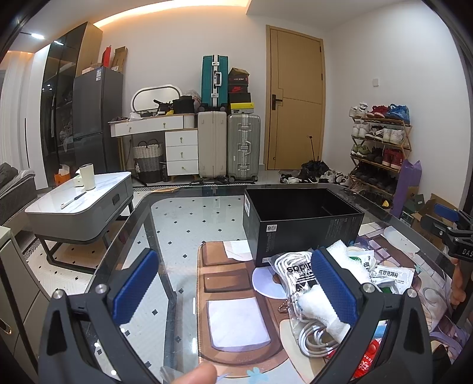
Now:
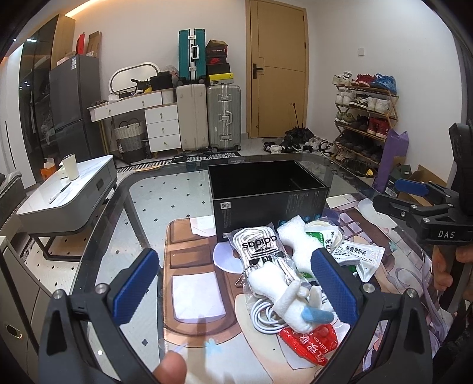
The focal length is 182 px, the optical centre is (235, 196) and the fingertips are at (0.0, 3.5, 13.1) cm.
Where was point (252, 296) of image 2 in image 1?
[299, 321]
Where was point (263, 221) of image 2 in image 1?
[303, 246]
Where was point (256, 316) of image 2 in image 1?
[304, 341]
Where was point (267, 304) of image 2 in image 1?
[315, 328]
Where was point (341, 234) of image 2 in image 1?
[375, 258]
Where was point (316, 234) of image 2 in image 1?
[355, 258]
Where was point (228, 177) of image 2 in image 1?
[267, 201]
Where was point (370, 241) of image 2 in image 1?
[398, 265]
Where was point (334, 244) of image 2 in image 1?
[371, 267]
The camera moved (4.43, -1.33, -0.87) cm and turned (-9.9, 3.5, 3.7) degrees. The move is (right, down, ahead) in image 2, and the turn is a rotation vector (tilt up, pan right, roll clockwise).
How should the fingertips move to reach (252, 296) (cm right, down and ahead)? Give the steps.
Match in image 1: (299, 321)
Lens distortion: too large to triangulate
Estimated depth ≈ 18.5 cm
Right of the camera ≈ 2.0 cm
Down from the camera ≈ 11.5 cm
Offset = (right, down, depth) - fingertips = (2.0, 11.5, 18.5) - (0.0, 3.5, 13.1) = (2.0, 8.0, 5.4) cm
Would the fingertips close on that exact spot? no
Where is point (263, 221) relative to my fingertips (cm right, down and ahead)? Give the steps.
Match in image 1: (303, 246)
Lens distortion: too large to triangulate
Estimated depth ≈ 25.7 cm
Right of the camera = (x - centre x) * depth / focal length = (263 - 235) * 25.7 / 182 = 4.0 cm
Down from the camera = (y - centre y) * depth / focal length = (221 - 196) * 25.7 / 182 = 3.5 cm
Offset = (right, down, depth) - fingertips = (4.0, 3.5, 25.7) - (0.0, 3.5, 13.1) = (4.0, 0.0, 12.6) cm
Would the fingertips close on that exact spot? no
